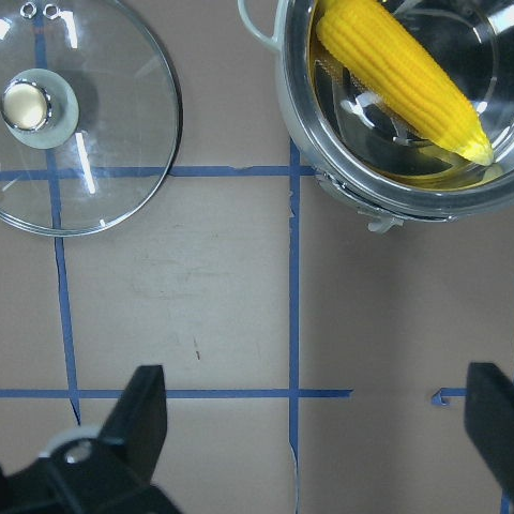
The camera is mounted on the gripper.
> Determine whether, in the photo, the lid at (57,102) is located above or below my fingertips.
Above
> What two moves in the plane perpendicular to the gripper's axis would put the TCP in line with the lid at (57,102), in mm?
Left: 211mm; up: 112mm
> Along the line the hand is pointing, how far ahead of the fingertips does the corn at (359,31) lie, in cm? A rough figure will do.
26cm
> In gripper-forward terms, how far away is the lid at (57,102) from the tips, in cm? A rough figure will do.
30cm
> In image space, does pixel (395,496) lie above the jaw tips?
No
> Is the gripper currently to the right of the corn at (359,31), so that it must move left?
No
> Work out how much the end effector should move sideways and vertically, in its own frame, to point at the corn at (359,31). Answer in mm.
Right: 43mm; up: 158mm
